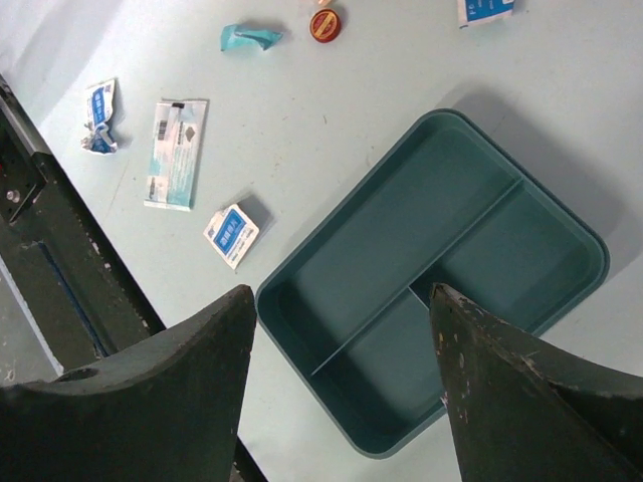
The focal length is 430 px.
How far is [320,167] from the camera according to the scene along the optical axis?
35.7 centimetres

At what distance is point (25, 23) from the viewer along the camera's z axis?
1.731 feet

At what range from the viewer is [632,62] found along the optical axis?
267mm

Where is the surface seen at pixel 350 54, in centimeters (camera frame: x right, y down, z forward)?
(2.4, -15.2, 35.1)

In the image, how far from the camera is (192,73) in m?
0.42

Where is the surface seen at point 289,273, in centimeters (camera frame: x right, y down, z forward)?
(-2.5, 2.6, 35.2)

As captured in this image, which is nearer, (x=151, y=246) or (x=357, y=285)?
(x=357, y=285)

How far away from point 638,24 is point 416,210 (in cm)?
18.6

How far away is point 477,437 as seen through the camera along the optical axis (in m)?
0.10

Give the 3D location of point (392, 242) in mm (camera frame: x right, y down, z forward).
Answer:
(54, 1, 327)

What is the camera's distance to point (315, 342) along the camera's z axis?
34.9cm

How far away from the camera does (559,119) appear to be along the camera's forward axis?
0.932ft

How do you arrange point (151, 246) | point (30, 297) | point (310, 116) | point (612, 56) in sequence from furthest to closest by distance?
point (30, 297)
point (151, 246)
point (310, 116)
point (612, 56)

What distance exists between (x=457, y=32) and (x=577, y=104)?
101 millimetres

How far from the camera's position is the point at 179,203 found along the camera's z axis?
415 millimetres

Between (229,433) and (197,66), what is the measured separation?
380mm

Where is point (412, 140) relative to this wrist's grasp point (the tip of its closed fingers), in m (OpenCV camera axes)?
(0.058, -0.090, 0.157)

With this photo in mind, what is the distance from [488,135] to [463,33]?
0.262ft

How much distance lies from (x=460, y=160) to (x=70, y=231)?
408mm

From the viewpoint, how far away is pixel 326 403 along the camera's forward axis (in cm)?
31.7

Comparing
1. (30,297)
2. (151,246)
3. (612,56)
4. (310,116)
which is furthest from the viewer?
(30,297)

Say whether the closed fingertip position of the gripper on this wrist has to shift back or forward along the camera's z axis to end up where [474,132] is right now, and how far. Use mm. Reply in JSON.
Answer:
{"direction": "forward", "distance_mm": 130}

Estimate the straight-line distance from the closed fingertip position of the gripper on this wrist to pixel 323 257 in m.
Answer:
0.20

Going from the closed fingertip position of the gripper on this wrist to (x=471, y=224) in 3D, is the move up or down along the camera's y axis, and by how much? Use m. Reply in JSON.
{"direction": "up", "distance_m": 0.029}

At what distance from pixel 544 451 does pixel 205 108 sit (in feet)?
1.32

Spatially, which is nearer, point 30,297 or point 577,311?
point 577,311
